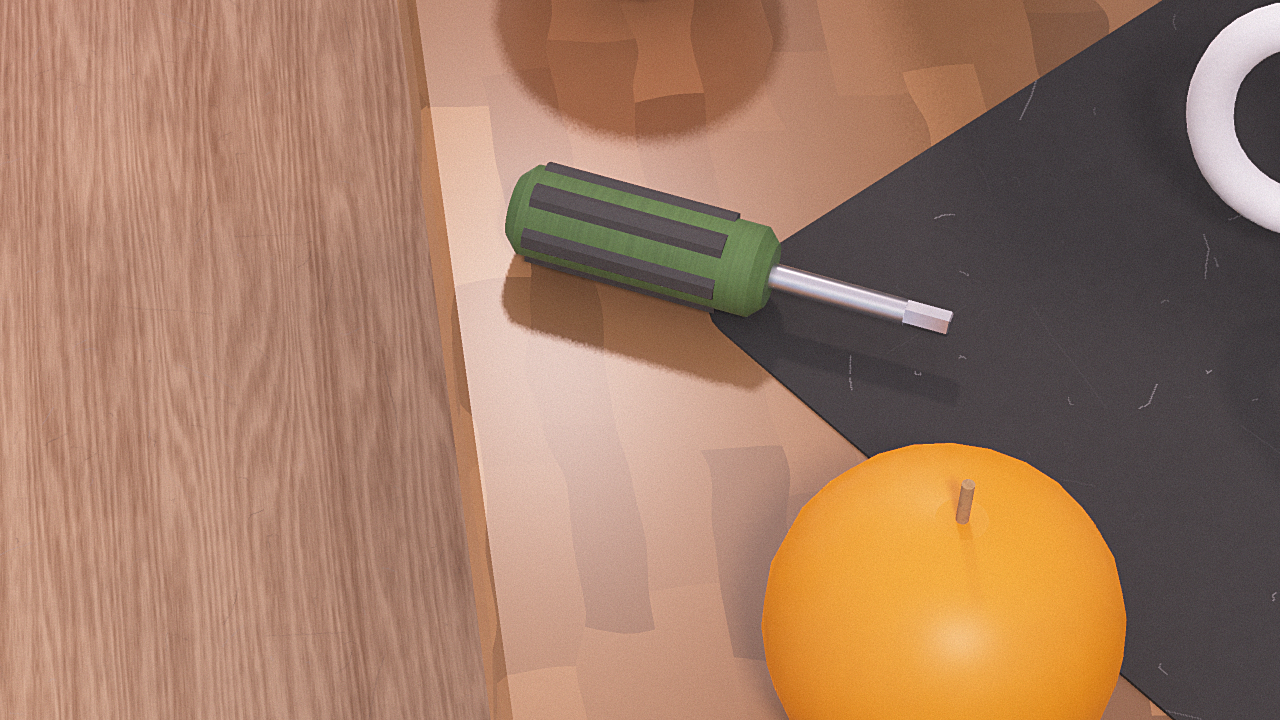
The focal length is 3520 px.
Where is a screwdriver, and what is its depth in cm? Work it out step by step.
Position in the image: (676, 249)
Edge pixels: (509, 203), (951, 324)
Apparent size = sqrt((951 - 509)^2 + (324 - 203)^2) = 458 px
True size ≈ 9.8 cm
Depth = focal length * true size / apparent size = 3520 * 9.8 / 458 = 75.3 cm
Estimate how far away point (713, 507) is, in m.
0.73
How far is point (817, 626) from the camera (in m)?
0.65
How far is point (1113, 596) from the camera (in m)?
0.66
